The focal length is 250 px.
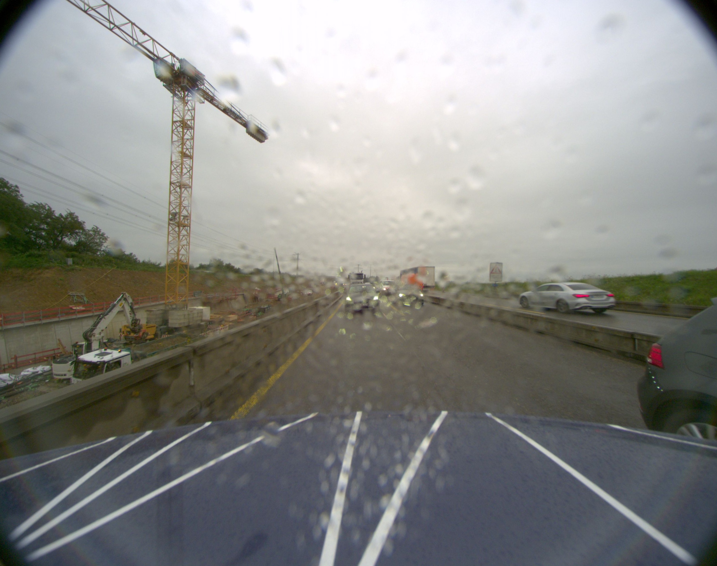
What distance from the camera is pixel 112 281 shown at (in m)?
42.4

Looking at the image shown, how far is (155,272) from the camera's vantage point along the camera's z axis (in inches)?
2131

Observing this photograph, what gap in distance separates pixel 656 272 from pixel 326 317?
24733 millimetres

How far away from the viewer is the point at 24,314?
27.3m

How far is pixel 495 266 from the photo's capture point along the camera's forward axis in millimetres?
26574

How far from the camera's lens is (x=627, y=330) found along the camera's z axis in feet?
7.64

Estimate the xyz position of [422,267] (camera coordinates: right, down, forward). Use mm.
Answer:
(8886, -2615, 35873)

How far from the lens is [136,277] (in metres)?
47.6

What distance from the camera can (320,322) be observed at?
10886 mm

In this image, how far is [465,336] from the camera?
303 inches

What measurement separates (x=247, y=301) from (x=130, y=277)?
97.2ft

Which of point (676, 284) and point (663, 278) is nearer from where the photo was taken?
point (676, 284)

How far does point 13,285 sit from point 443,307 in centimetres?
5602

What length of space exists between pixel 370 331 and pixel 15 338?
37.8 meters

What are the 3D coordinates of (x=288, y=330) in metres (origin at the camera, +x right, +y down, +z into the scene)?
(-2.02, 1.26, 7.10)

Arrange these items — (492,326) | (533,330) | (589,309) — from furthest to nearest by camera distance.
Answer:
(589,309) > (492,326) > (533,330)

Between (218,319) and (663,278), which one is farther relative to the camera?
(218,319)

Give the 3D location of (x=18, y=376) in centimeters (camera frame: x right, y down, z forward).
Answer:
(-2709, 718, 1996)

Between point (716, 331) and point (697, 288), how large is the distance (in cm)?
2266

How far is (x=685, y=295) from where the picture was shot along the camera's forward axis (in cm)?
1529

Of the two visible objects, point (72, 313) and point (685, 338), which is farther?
point (72, 313)

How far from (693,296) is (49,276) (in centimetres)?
6593

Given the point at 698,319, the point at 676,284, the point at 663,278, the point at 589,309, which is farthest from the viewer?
the point at 663,278
